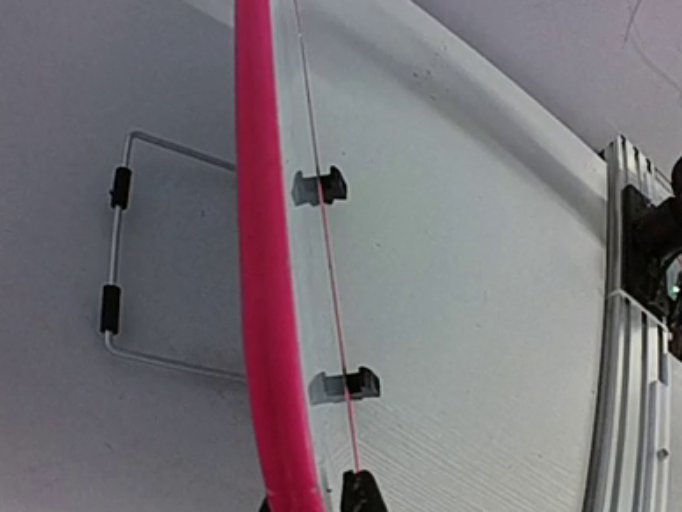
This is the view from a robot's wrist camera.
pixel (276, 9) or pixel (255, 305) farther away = pixel (276, 9)
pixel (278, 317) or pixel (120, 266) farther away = pixel (120, 266)
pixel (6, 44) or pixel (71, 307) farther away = pixel (6, 44)
